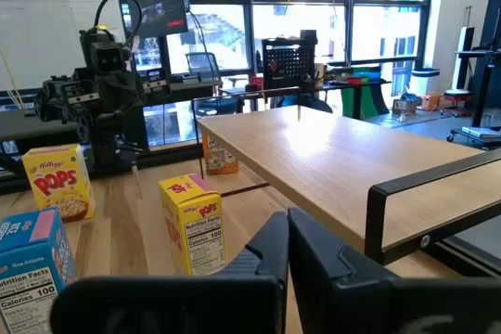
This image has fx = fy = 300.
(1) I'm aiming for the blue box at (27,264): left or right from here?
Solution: Relative to my fingers, the blue box at (27,264) is on my left.
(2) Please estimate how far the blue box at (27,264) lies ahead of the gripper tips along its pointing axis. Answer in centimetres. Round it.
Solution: The remaining forward travel before the fingers are even with the blue box at (27,264) is 8cm.
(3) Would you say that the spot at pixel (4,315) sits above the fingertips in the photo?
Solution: No.
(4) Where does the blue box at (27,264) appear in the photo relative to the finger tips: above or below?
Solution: In the photo, the blue box at (27,264) is below the finger tips.
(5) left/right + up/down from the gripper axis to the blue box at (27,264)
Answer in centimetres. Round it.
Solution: In the gripper's own frame, pointing the fingers straight at the blue box at (27,264) calls for a shift of 18cm to the left and 9cm down.
